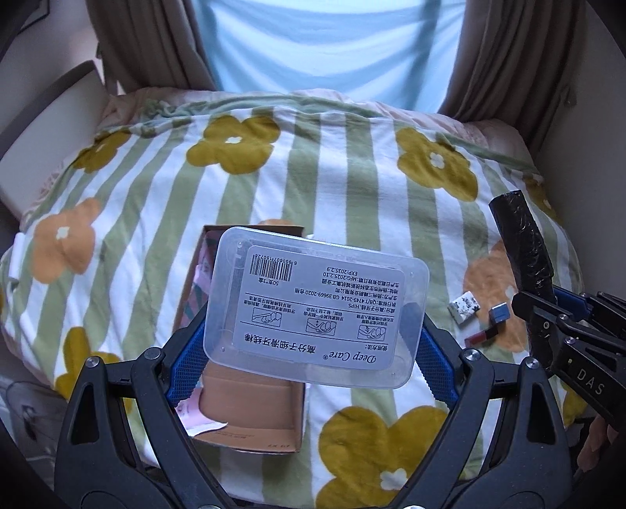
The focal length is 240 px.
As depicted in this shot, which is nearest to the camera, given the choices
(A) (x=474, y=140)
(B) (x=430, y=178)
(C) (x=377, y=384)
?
(C) (x=377, y=384)

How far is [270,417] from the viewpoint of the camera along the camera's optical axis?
278mm

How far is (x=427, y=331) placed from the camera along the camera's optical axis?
0.280 ft

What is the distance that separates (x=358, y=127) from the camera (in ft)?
2.06

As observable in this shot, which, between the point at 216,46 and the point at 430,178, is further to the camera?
the point at 216,46

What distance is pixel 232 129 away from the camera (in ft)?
2.02

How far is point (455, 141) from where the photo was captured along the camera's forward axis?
63.2 centimetres

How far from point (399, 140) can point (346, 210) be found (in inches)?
11.53

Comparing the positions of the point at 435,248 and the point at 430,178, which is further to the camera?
the point at 430,178

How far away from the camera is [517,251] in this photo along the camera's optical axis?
0.412ft

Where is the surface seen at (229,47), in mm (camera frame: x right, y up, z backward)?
(-350, 808, -725)

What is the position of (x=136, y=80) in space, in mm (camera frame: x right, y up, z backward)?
(-761, 694, -649)

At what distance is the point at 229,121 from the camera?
2.083ft

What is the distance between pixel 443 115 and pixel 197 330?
0.97 m

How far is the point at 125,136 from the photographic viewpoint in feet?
1.97

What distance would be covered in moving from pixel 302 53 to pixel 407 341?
1.07 meters

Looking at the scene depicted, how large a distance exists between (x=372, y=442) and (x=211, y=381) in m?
0.26

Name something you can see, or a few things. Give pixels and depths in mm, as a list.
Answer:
- floss box (317, 309): 83 mm
